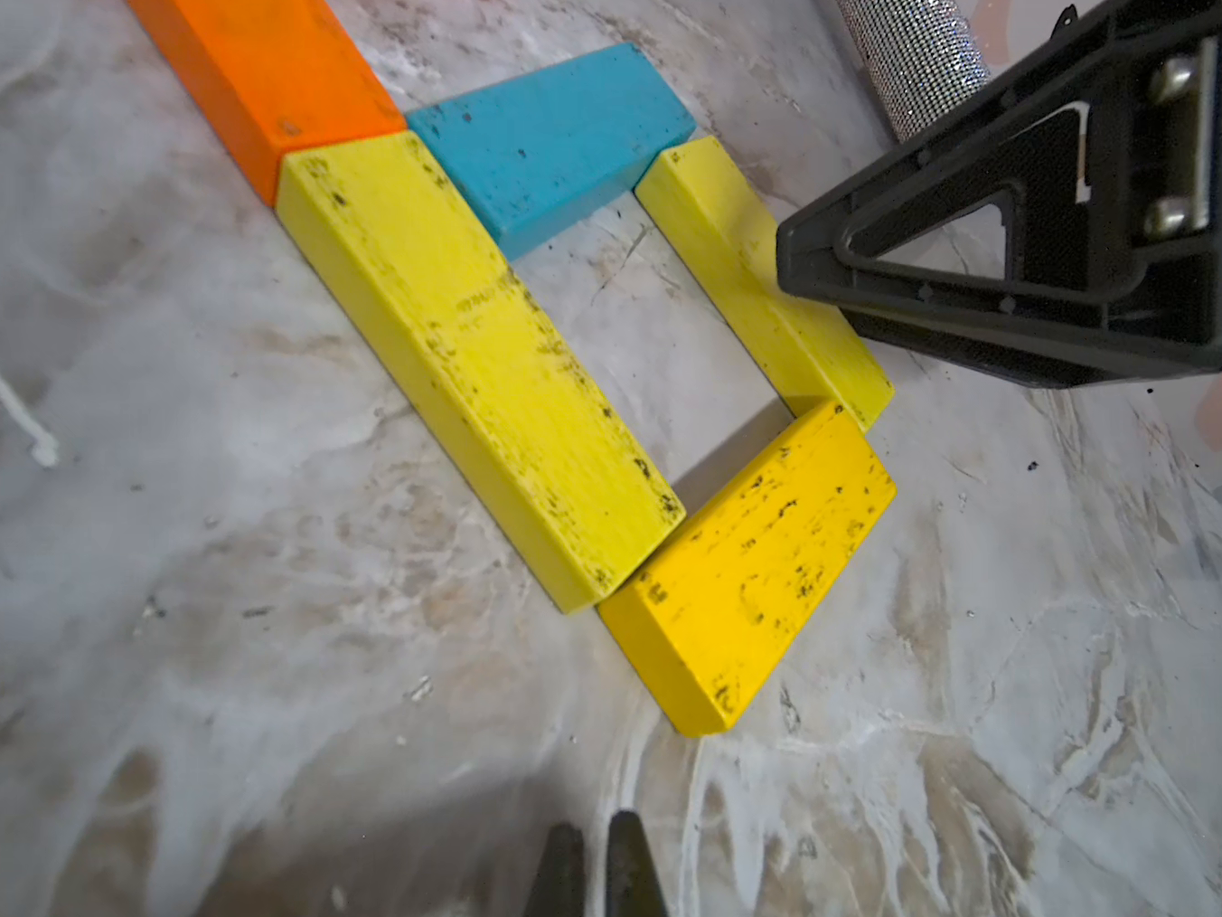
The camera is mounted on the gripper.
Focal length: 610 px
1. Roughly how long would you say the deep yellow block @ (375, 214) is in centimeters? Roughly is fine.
9 cm.
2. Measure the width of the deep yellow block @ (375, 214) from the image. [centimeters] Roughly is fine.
3 cm.
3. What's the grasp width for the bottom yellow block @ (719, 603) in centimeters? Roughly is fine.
3 cm.
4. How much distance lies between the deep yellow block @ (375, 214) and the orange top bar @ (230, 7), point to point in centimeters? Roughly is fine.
4 cm.
